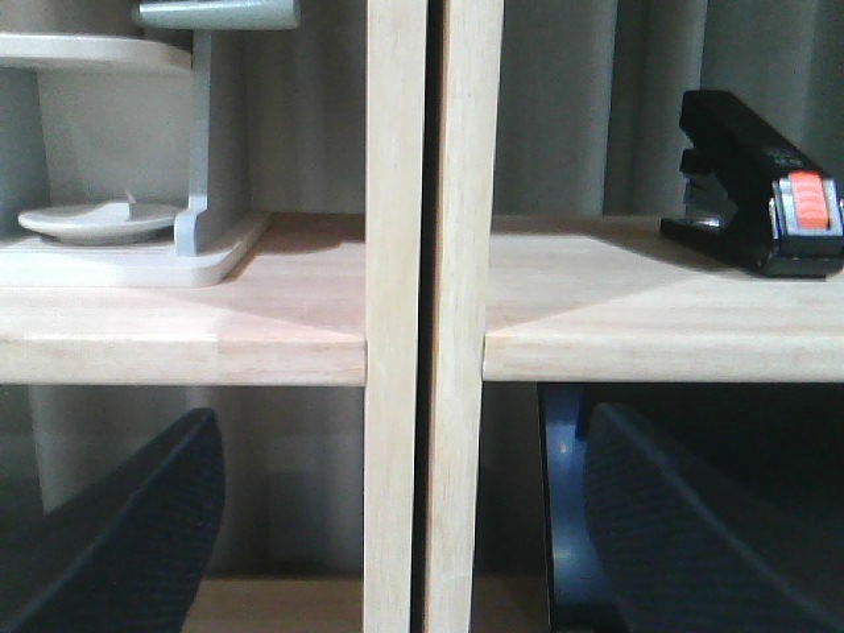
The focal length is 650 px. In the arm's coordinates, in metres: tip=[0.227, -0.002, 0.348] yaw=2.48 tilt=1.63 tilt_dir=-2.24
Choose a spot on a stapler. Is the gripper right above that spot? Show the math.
Stapler: pixel (758, 185)
Where the gripper would land: (405, 536)
Gap right in the image ≈ 0.192 m
Gap up in the image ≈ 0.241 m
Image right, in the arm's axes = (cos(yaw), sin(yaw)) = (cos(2.48), sin(2.48)) = (-0.789, 0.614)
Image up, in the arm's axes = (-sin(yaw), cos(yaw)) = (-0.614, -0.789)
Move = gap right · image right + gap up · image up = 0.192 · (-0.789, 0.614) + 0.241 · (-0.614, -0.789) = (-0.299, -0.072) m
Target = tip + move = (0.227, -0.002) + (-0.299, -0.072) = (-0.072, -0.074) m
Length of the move = √((-0.299)² + (-0.072)²) = 0.308 m
Lined up (within 0.02 m)? 0.308 ≥ 0.02, so no
